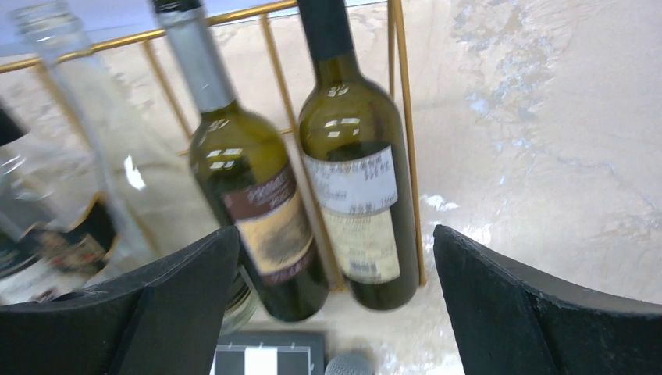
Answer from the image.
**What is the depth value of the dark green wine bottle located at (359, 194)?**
9.1 inches.

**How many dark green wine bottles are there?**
There are two dark green wine bottles.

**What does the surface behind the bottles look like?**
Pale, mottled and worn

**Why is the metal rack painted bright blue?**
The metal rack isn't blue; it's gold-coloured.

